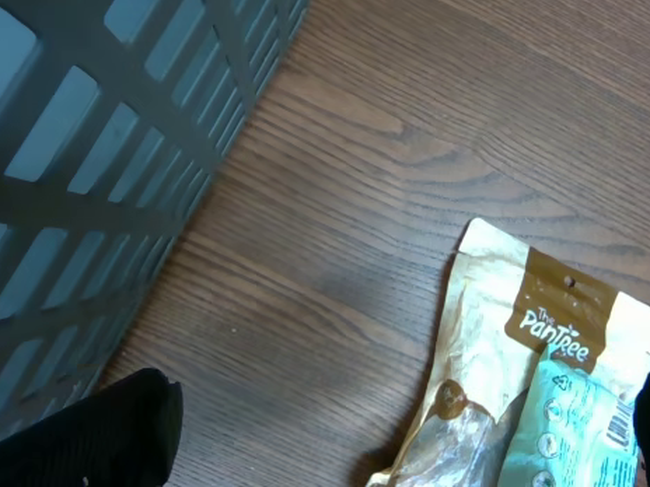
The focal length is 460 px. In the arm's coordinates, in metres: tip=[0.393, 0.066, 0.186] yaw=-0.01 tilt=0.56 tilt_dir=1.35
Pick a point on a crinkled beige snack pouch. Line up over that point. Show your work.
Crinkled beige snack pouch: at (523, 304)
Where the gripper would land: (350, 316)
Error right in the image ~ 0.106 m
Error up in the image ~ 0.009 m
Image right, in the arm's axes = (cos(yaw), sin(yaw)) = (cos(-0.01), sin(-0.01)) = (1.000, -0.010)
Image up, in the arm's axes = (-sin(yaw), cos(yaw)) = (0.010, 1.000)
Move = error right * image right + error up * image up = 0.106 * (1.000, -0.010) + 0.009 * (0.010, 1.000) = (0.106, 0.008) m
Goal = tip + move = (0.393, 0.066) + (0.106, 0.008) = (0.499, 0.074) m
Length of the move = sqrt(0.106**2 + 0.008**2) = 0.106 m
Lined up before the move (within 0.02 m)? 0.106 >= 0.02, so no
